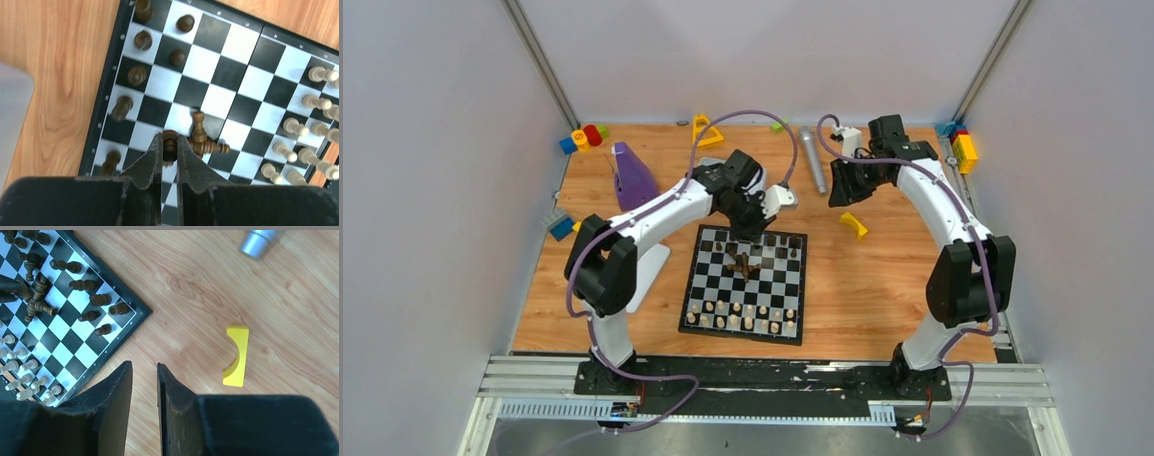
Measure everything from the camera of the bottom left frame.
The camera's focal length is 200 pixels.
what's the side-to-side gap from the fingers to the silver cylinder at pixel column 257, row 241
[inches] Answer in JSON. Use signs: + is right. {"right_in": 4.7}
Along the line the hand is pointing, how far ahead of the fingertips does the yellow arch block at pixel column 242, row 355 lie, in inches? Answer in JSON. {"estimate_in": 2.6}
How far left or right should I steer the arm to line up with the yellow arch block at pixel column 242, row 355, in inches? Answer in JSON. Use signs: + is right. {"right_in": 4.6}
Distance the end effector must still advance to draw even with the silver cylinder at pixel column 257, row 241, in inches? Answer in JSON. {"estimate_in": 5.5}
